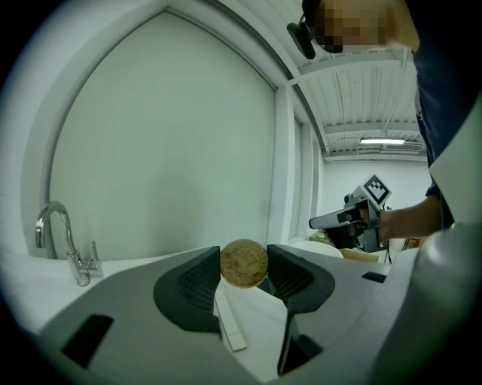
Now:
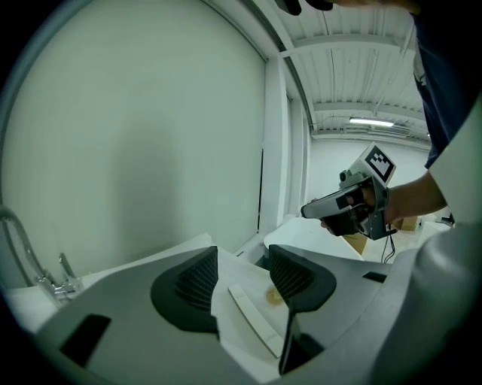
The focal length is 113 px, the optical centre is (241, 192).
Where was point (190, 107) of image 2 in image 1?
[204, 139]
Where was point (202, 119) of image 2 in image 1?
[213, 149]
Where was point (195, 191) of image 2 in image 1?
[202, 208]
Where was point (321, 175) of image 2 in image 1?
[333, 197]
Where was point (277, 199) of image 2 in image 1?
[281, 221]
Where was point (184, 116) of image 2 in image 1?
[198, 147]
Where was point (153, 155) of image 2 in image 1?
[171, 177]
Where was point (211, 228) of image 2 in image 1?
[213, 242]
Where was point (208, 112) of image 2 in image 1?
[218, 142]
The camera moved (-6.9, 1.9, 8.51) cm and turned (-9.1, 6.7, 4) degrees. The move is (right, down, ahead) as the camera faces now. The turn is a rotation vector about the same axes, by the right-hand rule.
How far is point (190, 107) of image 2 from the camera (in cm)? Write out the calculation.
In image 1: (204, 139)
Lens distortion: too large to triangulate
Depth by eye ~ 42.9 cm
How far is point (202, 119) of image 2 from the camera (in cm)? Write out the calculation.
In image 1: (213, 149)
Lens distortion: too large to triangulate
Depth by eye ~ 49.5 cm
